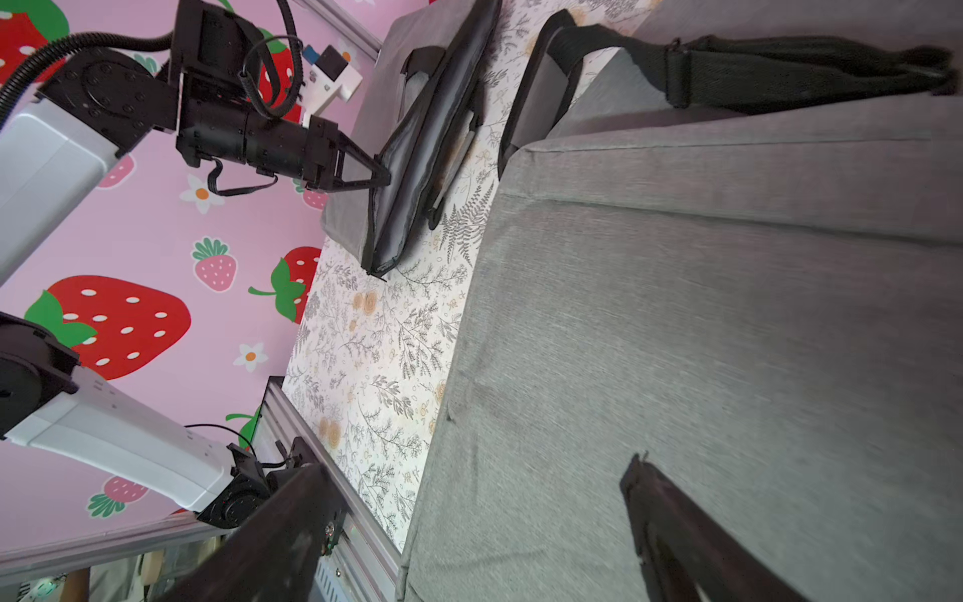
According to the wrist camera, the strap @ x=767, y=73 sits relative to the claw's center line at 10.7 centimeters up.
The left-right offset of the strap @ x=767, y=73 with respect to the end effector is 16.1 centimeters to the right.
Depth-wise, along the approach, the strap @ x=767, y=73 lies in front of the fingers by 15.9 centimeters.
